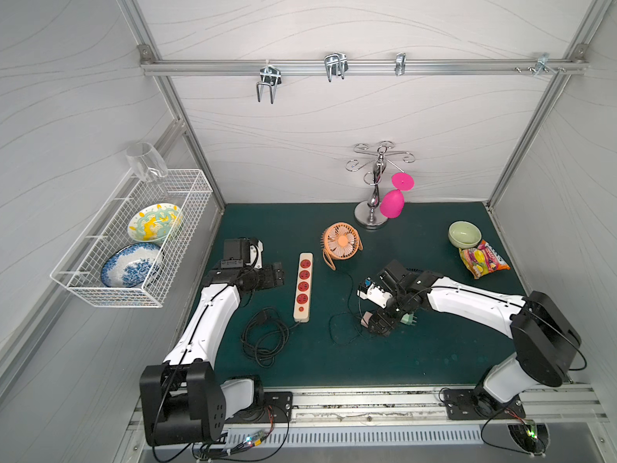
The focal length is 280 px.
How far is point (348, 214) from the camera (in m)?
1.191
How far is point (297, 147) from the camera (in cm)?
106.5
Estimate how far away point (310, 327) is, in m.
0.898
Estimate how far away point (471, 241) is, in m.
1.063
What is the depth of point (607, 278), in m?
0.729
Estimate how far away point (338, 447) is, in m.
0.698
